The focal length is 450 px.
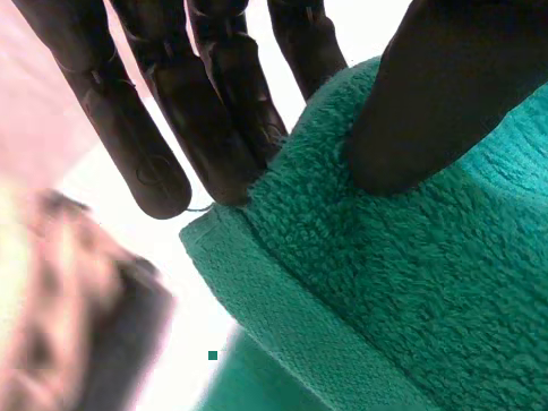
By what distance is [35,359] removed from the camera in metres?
0.21

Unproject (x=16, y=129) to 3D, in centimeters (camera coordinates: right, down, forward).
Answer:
(-33.8, -10.0, 58.6)

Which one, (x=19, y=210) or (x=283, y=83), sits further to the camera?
(x=283, y=83)

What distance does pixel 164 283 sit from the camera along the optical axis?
0.964ft

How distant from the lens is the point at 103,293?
25.5 cm

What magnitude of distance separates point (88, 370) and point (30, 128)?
1.559 ft

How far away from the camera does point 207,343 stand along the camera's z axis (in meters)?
0.26

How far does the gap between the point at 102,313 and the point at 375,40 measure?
1.036 ft

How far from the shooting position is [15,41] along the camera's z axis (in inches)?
22.09

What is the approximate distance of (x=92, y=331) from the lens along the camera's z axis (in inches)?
9.33

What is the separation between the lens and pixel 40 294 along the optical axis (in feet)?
0.77

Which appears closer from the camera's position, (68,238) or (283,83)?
(68,238)

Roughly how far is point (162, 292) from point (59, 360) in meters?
0.08

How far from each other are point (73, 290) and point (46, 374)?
0.159 feet

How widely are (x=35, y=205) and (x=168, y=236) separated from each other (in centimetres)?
10.7

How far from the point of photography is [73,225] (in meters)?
0.28

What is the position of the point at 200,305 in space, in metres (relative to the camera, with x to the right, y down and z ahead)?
(-0.047, 0.064, 0.285)

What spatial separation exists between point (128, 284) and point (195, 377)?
0.07 m

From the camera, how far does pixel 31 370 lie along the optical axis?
0.21m

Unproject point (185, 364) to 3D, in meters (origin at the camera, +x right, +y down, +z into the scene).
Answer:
(-0.052, 0.092, 0.257)
